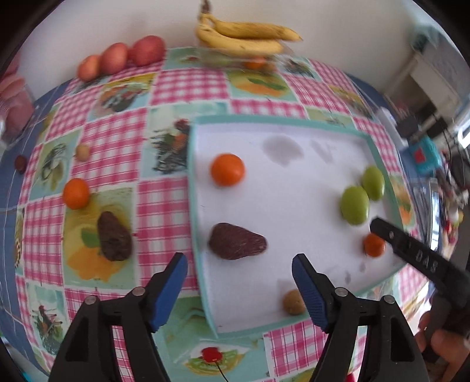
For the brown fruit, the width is 3.1 cm.
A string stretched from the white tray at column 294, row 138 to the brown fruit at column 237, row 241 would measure 17.1 cm.
